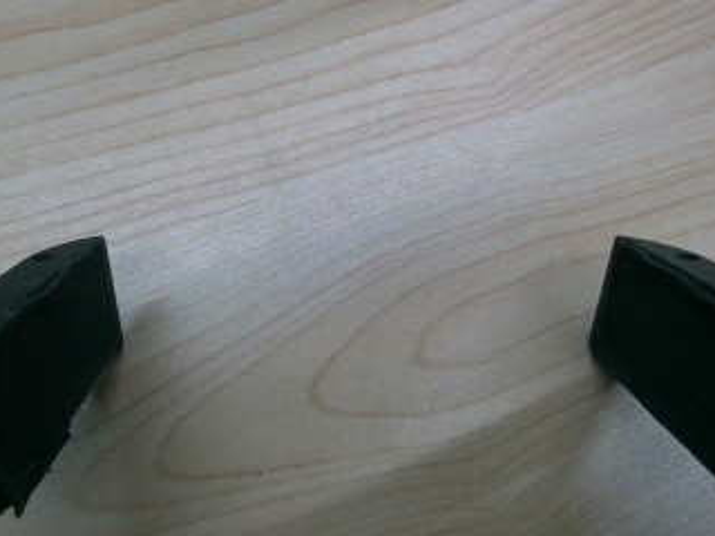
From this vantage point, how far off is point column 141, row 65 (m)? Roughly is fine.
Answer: 0.12
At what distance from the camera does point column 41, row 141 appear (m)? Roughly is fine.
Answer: 0.11
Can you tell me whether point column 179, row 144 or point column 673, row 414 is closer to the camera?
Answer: point column 673, row 414
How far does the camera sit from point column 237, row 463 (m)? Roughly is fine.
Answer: 0.09
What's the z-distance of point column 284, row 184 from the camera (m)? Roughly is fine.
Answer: 0.11
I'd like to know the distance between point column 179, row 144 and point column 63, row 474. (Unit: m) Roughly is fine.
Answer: 0.07
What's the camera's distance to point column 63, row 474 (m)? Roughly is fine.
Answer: 0.08
